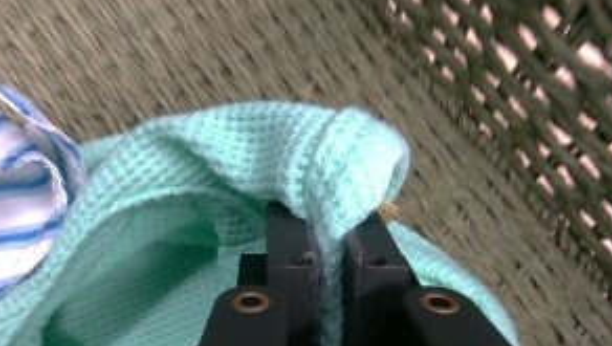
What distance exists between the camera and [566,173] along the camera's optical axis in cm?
15.1

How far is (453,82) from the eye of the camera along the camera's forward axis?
170mm

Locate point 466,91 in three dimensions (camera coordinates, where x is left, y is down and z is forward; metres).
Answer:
(-0.056, -0.029, 0.167)

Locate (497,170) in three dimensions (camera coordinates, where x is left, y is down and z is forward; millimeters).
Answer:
(-71, -1, 175)

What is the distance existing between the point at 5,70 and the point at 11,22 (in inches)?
0.77

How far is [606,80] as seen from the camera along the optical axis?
12.2 cm

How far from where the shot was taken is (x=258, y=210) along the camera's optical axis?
0.112 meters

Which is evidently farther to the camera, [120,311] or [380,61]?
[380,61]

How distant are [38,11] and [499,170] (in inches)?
7.18

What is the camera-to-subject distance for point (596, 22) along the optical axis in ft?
0.376

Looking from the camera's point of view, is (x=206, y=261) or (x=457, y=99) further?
(x=457, y=99)

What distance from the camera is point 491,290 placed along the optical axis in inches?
6.38

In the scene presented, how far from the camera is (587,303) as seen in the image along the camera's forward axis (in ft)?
0.544

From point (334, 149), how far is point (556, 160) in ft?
0.306

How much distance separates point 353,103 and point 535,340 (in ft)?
0.347

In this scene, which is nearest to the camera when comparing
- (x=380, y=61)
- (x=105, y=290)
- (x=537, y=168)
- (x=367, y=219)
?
(x=367, y=219)

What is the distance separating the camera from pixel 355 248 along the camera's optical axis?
8.2cm

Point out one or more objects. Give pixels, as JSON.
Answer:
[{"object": "mint-green waffle cloth", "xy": [200, 210]}]
